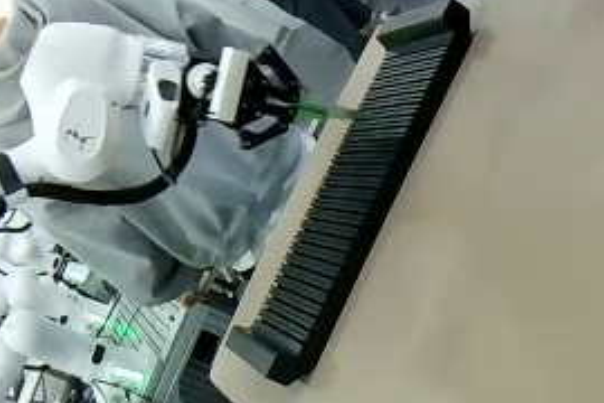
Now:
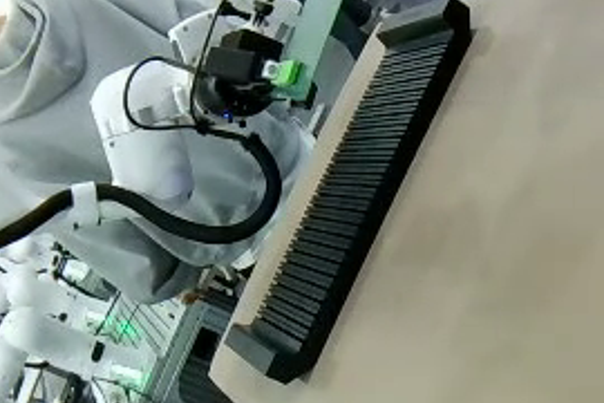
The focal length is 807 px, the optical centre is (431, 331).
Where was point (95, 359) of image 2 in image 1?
[95, 361]
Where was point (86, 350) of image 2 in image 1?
[86, 353]
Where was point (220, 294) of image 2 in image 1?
[220, 296]
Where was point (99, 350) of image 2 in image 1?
[100, 352]
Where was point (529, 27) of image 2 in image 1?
[528, 29]
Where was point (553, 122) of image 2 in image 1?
[553, 123]
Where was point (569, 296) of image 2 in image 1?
[569, 297]
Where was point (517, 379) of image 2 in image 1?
[518, 380]
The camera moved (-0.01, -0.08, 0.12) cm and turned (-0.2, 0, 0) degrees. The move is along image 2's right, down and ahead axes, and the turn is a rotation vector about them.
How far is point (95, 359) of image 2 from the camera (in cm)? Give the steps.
Match in image 1: (95, 361)
Lens distortion: too large to triangulate
Estimated depth ~ 194.6 cm
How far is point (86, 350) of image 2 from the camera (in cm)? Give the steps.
Match in image 1: (86, 353)
Lens distortion: too large to triangulate
Estimated depth ~ 196.4 cm
